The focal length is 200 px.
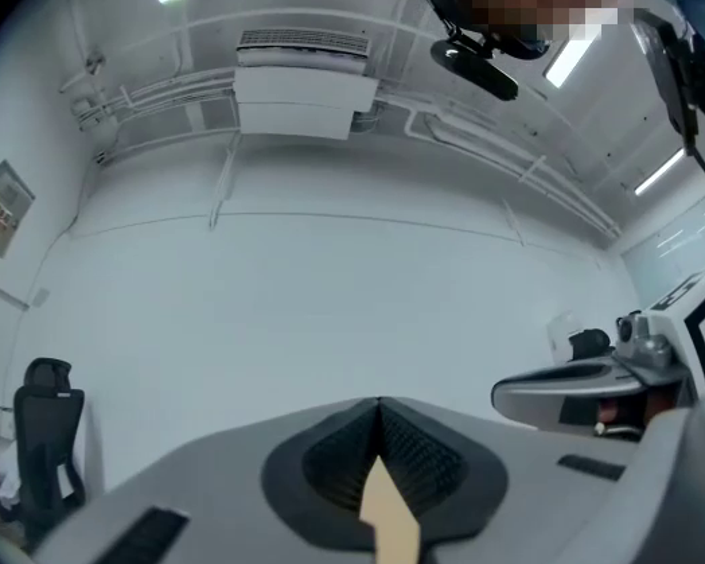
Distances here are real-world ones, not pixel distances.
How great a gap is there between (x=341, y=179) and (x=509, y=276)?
4.729 feet

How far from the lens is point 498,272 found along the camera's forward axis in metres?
1.264

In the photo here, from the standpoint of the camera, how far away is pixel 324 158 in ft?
4.932

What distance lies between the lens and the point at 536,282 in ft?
4.343

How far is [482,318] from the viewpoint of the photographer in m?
1.066

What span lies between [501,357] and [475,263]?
0.656 metres

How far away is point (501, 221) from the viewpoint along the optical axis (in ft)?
5.123

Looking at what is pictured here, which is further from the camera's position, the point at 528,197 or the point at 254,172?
the point at 528,197

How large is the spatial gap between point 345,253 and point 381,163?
39.45 inches

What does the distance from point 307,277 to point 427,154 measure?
1786 millimetres

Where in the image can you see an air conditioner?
(298, 85)

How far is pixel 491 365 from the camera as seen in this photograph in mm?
939

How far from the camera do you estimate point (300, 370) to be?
2.654ft

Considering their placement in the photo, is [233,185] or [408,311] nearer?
[408,311]

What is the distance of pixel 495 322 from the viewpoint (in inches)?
42.22

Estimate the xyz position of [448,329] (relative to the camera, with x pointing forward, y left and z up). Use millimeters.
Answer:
(1001, -520, -252)

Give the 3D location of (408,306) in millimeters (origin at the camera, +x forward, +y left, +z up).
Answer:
(1025, -291, -125)

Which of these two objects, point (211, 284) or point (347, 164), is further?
point (347, 164)
